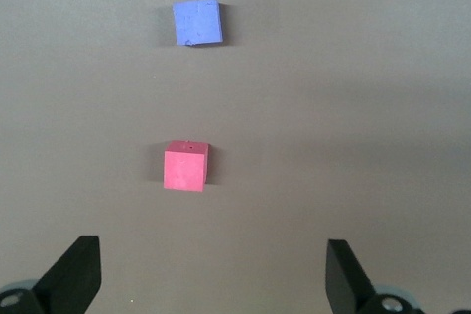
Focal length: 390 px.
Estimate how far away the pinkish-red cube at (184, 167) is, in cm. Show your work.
True size ≈ 7.5 cm
Endpoints: (183, 190), (187, 141)
Size in pixels = √((187 − 183)² + (190 − 141)²) = 49 px
Depth = focal length × true size ÷ size in pixels = 390 × 7.5 ÷ 49 = 59.7 cm
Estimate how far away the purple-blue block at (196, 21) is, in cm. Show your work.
True size ≈ 6.1 cm
Endpoints: (175, 24), (219, 19)
Size in pixels = √((219 − 175)² + (24 − 19)²) = 44 px
Depth = focal length × true size ÷ size in pixels = 390 × 6.1 ÷ 44 = 54.1 cm
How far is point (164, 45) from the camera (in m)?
0.598
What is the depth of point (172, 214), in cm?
65.2
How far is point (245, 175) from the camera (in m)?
0.636
